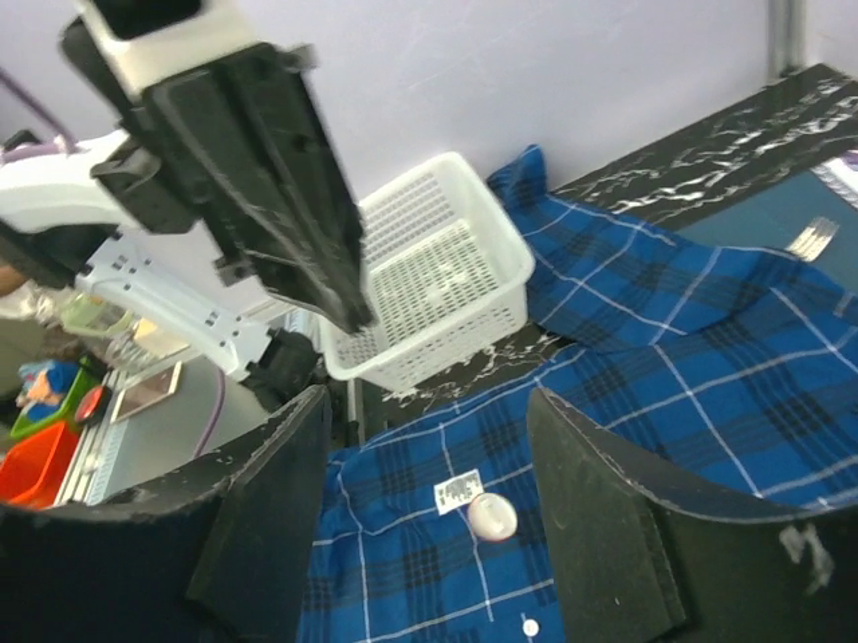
[request] Determine whether the plaid cloth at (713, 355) is within 30 inches of the end-effector fingertips.
A. No
B. Yes
[reply] B
